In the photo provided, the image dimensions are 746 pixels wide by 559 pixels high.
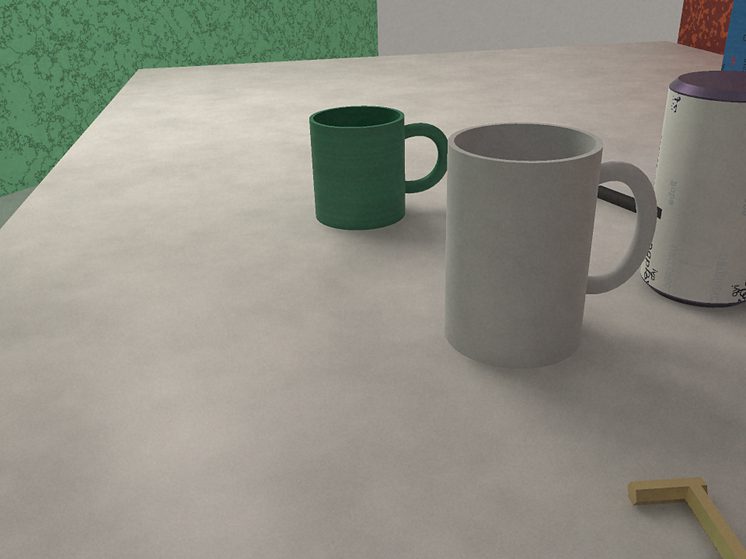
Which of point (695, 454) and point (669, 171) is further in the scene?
point (669, 171)

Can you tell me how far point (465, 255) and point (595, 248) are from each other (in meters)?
0.177

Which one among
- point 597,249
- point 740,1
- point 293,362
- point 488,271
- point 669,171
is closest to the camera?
point 488,271

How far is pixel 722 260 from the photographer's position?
15.24 inches

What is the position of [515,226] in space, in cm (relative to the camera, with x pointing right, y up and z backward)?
(6.5, 2.4, -32.1)

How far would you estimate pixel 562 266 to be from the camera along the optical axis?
1.092 ft

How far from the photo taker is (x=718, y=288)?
0.394m

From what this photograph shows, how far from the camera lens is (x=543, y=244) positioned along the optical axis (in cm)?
32.4

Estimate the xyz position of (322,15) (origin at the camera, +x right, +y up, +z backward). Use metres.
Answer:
(-0.341, 1.800, -4.815)

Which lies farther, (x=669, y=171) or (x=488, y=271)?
(x=669, y=171)

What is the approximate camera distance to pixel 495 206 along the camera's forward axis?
32.1cm

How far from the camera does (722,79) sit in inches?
14.92

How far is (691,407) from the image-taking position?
12.68 inches

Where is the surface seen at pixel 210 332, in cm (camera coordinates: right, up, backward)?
(-9.1, -3.0, -39.5)

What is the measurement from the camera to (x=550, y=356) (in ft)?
1.161

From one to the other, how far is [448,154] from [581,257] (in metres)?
0.080

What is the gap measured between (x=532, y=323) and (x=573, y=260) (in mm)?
36

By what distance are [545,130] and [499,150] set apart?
0.026 m

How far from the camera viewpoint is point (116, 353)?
378 mm

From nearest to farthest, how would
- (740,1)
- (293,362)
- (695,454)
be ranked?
1. (695,454)
2. (293,362)
3. (740,1)

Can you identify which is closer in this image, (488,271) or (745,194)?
(488,271)

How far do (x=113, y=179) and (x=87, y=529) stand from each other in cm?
45.0

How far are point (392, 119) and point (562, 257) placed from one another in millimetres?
250
